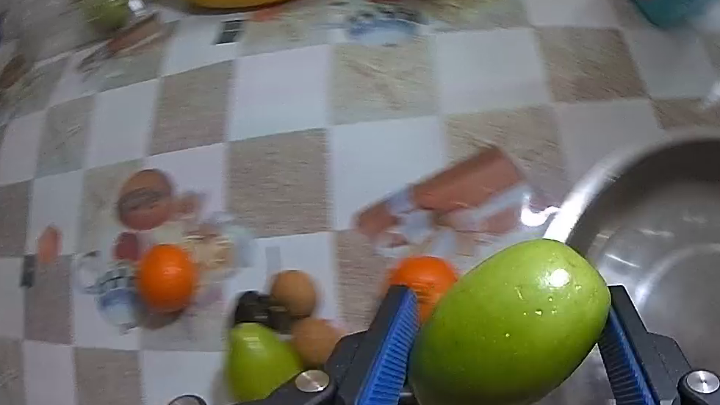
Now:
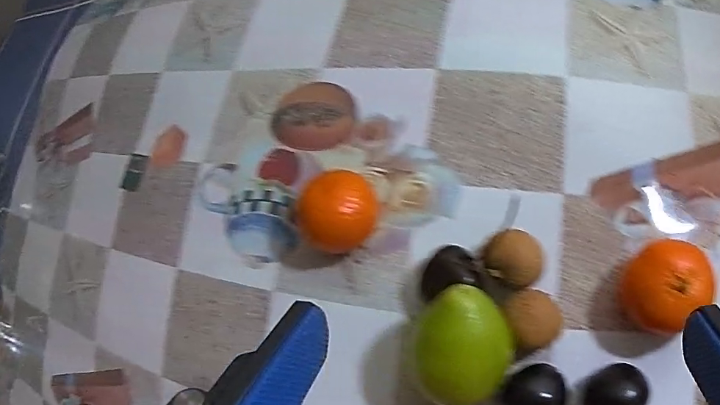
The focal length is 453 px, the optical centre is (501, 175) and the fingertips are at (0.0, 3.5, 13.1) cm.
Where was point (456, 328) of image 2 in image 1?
[243, 359]
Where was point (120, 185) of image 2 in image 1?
[20, 284]
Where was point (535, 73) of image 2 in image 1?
[302, 129]
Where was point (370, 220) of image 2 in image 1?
[190, 281]
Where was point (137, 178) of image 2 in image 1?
[31, 276]
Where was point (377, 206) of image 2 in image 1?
[195, 267]
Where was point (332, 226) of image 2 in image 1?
[162, 292]
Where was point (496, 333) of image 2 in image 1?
[279, 358]
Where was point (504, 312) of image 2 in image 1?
[290, 340]
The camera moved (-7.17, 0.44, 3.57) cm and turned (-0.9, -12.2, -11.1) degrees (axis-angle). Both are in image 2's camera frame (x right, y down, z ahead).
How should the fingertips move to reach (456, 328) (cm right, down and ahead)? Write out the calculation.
In image 1: (243, 359)
Lens distortion: too large to triangulate
Depth ≈ 14.5 cm
Right of the camera ≈ -1.5 cm
Down from the camera ≈ 5.1 cm
Offset = (right, down, depth) - fingertips = (-1.5, 5.1, 14.5) - (0.0, 3.5, 13.1) = (-1.5, 1.6, 1.4) cm
Between the fingers? no
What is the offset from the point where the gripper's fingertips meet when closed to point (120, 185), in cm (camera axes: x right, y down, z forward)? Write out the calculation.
In image 1: (20, 284)
Lens distortion: too large to triangulate
Depth ≈ 21.3 cm
Right of the camera ≈ -24.4 cm
Down from the camera ≈ 0.6 cm
Offset = (right, down, depth) - fingertips = (-24.4, 0.6, 21.3) - (0.0, 3.5, 13.1) = (-24.4, -2.9, 8.2) cm
Between the fingers? no
